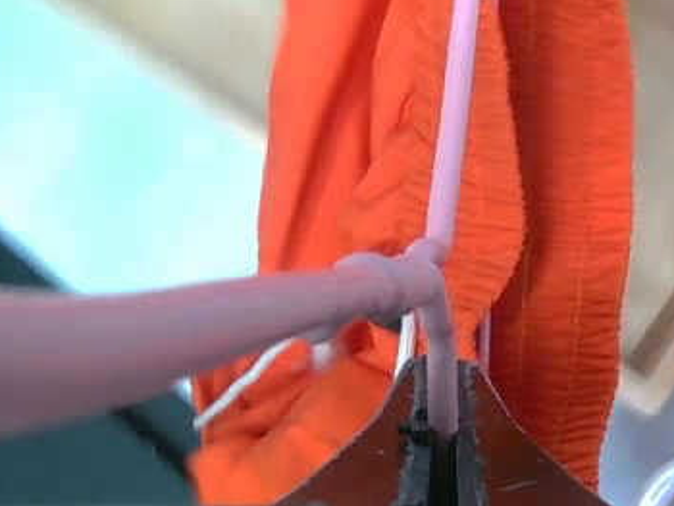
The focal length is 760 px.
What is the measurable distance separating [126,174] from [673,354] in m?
0.384

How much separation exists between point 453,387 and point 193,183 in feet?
1.451

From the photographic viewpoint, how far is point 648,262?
0.457 meters

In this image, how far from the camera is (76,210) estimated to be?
0.560 m

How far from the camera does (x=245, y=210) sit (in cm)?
52.9

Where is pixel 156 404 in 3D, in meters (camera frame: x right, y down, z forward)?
(-0.118, 0.102, 0.522)

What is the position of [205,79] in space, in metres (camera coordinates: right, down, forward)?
(-0.090, -0.120, 0.548)

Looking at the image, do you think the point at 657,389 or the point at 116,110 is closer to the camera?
the point at 657,389

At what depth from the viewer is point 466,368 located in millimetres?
130

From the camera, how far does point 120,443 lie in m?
0.520

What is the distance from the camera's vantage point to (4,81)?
588mm

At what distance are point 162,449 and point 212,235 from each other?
0.479 feet

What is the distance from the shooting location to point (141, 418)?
1.716ft

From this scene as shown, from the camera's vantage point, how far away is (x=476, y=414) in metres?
0.107

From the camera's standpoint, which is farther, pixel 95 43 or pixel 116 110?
pixel 116 110

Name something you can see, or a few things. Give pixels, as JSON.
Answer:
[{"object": "pink wire", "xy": [459, 104]}, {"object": "shorts", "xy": [570, 85]}]

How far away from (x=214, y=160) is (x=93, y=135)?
93mm
